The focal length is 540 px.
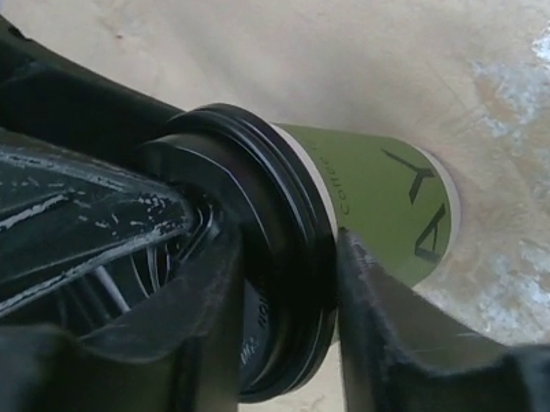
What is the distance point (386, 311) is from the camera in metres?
0.088

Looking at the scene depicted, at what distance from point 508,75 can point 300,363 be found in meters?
0.136

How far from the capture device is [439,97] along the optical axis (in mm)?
223

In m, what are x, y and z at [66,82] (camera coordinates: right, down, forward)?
(-0.074, -0.044, 0.192)

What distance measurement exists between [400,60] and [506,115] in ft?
0.179

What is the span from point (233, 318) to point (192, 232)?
5.7 centimetres

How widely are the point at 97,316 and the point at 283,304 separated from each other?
7.5 centimetres

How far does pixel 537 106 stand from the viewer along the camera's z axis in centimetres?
19.6

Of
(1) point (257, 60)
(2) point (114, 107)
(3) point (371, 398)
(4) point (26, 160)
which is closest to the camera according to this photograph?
(3) point (371, 398)

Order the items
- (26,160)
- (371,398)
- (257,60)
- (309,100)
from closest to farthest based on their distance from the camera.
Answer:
(371,398) < (26,160) < (309,100) < (257,60)

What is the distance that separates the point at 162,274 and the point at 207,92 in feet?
0.627

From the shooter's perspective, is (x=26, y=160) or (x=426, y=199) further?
(x=426, y=199)

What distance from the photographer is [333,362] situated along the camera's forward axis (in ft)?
0.939

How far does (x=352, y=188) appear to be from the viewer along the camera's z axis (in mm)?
162

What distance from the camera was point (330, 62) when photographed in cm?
26.1

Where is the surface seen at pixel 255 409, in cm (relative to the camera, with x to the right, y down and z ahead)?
(-1.2, 12.4, 33.6)

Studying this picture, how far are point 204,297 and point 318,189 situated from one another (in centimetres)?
6.0

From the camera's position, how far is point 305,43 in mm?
271

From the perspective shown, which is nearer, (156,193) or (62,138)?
(156,193)

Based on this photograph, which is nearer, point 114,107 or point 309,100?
point 114,107

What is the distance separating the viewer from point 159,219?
0.492 feet

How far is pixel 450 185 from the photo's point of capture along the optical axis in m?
0.220

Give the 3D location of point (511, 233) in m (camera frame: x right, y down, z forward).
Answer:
(0.094, 0.011, 0.210)
